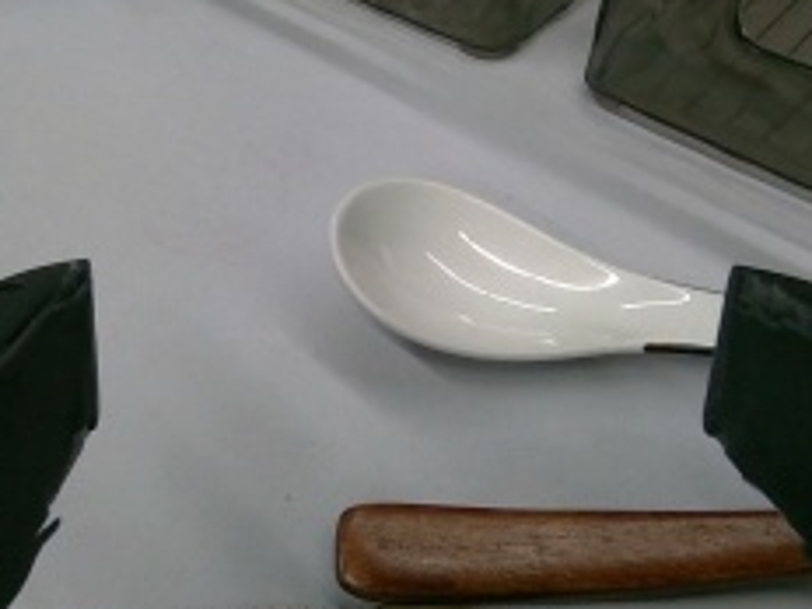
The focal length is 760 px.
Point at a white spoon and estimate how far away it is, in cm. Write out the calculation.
Location: (463, 278)
Opposite edges: (335, 225), (643, 349)
Size in the image = sqrt((643 - 335)^2 + (349 - 225)^2) = 332 px
True size ≈ 6.7 cm
Depth = focal length * true size / size in the image = 760 * 6.7 / 332 = 15.3 cm
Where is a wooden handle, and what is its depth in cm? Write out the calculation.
Location: (421, 551)
Opposite edges: (574, 512), (574, 593)
Size in the image = 593 - 512 = 81 px
True size ≈ 1.3 cm
Depth = focal length * true size / size in the image = 760 * 1.3 / 81 = 12.2 cm
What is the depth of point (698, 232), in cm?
18.0
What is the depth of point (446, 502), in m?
0.140
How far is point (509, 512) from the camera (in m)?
0.133
